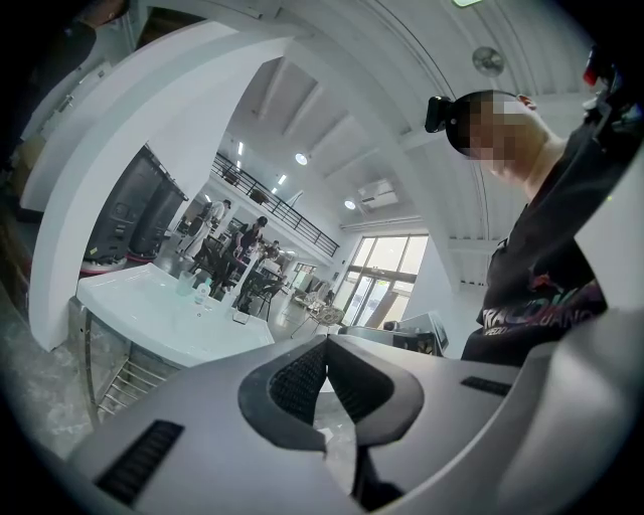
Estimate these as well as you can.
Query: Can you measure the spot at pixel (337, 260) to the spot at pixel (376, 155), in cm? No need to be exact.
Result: 468 cm
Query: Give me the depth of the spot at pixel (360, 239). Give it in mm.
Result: 6907 mm
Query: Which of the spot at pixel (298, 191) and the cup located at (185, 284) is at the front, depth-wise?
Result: the cup located at (185, 284)
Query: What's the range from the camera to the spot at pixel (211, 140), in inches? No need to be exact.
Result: 79 in
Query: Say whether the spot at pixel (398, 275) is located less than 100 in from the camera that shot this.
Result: no
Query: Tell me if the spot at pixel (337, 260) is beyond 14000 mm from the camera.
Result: no
